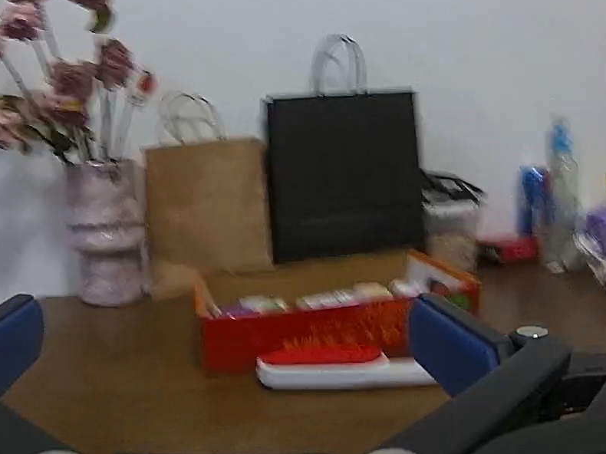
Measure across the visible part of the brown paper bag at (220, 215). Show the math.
True size ≈ 20.9 cm
Edges: (146, 221), (267, 212)
Size in the image = √((267 - 146)² + (221 - 212)²) = 121 px
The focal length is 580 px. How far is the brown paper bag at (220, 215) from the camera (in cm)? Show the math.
Depth = focal length × true size / size in the image = 580 × 20.9 / 121 = 100.2 cm
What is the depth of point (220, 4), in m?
1.031
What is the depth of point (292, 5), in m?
1.032
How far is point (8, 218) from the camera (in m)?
1.033
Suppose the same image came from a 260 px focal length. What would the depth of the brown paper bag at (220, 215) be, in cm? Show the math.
Depth = focal length × true size / size in the image = 260 × 20.9 / 121 = 44.9 cm
